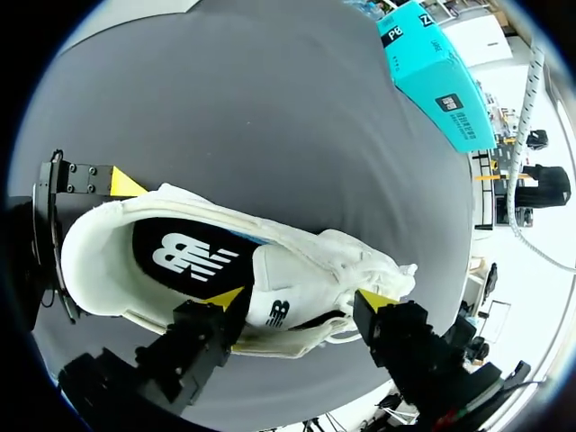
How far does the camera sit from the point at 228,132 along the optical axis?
15.4 cm

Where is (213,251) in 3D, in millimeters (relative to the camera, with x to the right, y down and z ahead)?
(-60, 20, 118)

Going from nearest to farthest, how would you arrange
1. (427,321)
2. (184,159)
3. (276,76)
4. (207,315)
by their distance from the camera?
(207,315) < (184,159) < (276,76) < (427,321)

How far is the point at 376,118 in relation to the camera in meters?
0.240

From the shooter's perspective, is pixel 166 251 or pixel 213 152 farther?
pixel 213 152

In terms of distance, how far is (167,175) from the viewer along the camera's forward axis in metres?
0.132

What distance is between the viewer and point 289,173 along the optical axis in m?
0.183

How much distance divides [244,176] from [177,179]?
0.062 meters

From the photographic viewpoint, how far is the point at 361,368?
0.260 m

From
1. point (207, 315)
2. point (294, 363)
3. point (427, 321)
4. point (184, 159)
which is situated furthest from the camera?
point (427, 321)

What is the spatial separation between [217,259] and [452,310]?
2.671ft

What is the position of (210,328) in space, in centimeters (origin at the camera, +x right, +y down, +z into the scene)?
(-3.9, 4.6, 6.4)

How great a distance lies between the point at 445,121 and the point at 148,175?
57.3cm

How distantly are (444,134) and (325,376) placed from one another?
0.627 metres

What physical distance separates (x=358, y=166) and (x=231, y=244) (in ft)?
0.585

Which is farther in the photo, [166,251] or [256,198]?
[256,198]

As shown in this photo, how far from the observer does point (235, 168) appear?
0.160 meters

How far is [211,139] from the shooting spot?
0.484ft

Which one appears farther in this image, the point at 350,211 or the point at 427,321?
the point at 427,321

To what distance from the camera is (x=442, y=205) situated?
13.85 inches

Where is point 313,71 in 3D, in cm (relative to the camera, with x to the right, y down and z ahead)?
(1.6, -19.6, 18.9)

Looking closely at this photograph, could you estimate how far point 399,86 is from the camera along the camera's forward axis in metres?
0.271

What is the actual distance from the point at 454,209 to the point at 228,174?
21.83 inches
